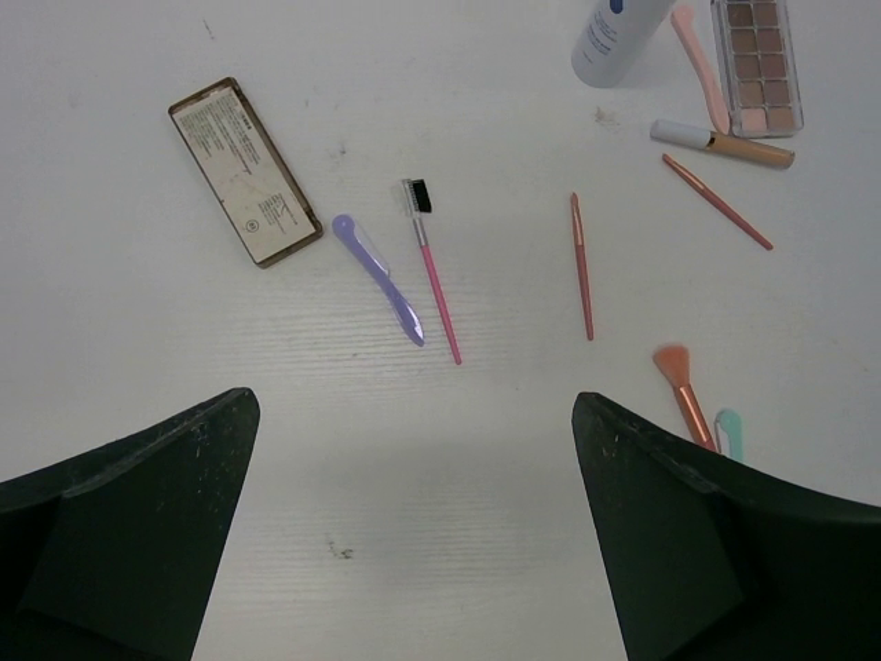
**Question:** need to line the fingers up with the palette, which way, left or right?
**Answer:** right

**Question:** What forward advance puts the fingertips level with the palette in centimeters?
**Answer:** 33.4

